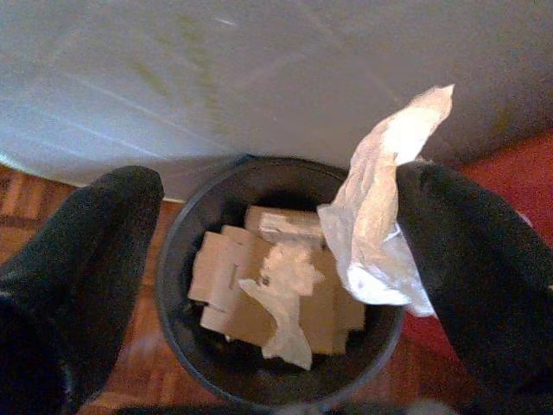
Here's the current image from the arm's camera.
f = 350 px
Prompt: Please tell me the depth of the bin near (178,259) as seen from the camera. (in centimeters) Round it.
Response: 44

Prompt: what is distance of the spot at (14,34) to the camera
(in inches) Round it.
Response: 10

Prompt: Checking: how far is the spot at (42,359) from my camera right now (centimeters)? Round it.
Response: 6

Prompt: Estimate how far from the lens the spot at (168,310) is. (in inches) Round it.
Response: 16

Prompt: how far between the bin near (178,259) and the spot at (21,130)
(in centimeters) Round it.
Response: 26

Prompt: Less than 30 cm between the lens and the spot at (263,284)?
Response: no

